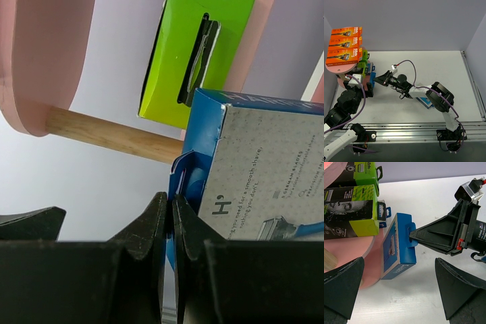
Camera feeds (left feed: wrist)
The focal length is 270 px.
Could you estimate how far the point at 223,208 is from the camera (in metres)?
0.144

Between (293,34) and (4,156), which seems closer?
(293,34)

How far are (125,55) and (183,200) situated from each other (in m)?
0.405

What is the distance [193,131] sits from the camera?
0.481 ft

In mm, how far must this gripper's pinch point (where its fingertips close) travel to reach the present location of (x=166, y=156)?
147

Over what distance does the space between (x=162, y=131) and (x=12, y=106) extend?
0.330m

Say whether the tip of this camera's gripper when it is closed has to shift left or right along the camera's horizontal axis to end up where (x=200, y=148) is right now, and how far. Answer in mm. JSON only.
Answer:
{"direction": "right", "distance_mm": 18}

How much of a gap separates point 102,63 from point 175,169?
15.81 inches

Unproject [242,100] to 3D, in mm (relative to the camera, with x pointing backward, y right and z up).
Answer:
(-127, 39, 30)

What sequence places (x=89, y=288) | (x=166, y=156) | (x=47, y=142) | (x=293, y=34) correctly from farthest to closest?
(x=47, y=142), (x=293, y=34), (x=166, y=156), (x=89, y=288)

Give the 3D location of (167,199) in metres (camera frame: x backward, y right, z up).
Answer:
(-0.136, 0.003, -0.019)

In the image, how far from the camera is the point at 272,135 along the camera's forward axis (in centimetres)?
13.1

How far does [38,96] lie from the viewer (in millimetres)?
251

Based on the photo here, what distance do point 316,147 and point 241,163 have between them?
4.5cm

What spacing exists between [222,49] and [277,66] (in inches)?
13.90

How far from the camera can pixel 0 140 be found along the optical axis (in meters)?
0.543

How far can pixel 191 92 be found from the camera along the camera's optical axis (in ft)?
0.596

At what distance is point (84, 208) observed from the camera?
1.978 feet

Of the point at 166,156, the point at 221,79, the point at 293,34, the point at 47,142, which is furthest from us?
the point at 47,142

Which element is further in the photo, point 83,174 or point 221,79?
point 83,174

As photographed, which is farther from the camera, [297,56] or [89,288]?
[297,56]

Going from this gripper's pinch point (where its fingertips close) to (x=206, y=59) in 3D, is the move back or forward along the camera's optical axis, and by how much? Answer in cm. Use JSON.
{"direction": "forward", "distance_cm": 2.0}

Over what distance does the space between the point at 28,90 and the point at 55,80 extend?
55mm

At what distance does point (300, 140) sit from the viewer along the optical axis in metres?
0.136

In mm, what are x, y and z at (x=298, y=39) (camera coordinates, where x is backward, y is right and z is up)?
(-451, 239, 213)

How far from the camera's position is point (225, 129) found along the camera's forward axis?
0.121m

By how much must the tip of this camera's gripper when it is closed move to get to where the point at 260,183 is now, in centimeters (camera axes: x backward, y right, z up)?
(0.6, 5.2, 0.7)
